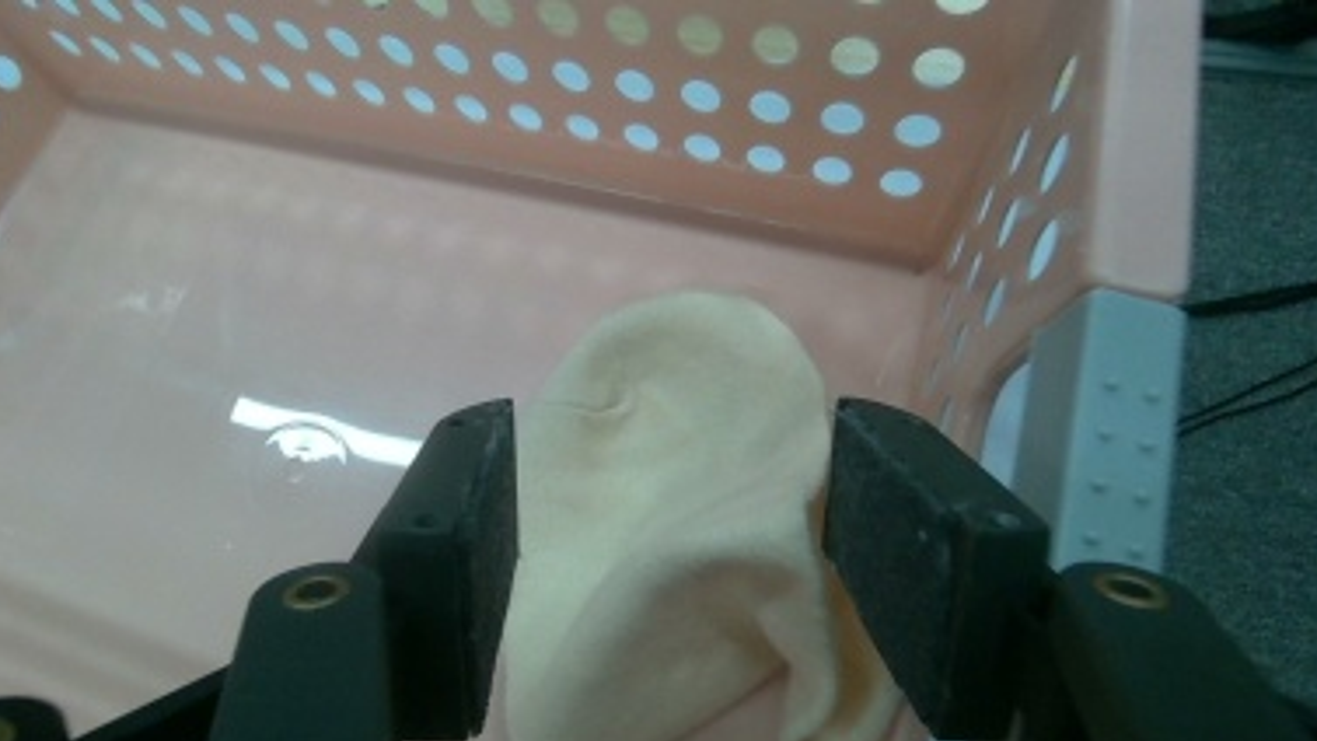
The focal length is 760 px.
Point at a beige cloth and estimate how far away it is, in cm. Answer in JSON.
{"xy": [679, 599], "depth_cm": 11.9}
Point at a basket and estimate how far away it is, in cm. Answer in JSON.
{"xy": [267, 225], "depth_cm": 21.7}
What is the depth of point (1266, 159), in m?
0.820
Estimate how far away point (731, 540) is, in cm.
10.5
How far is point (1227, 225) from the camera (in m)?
0.799
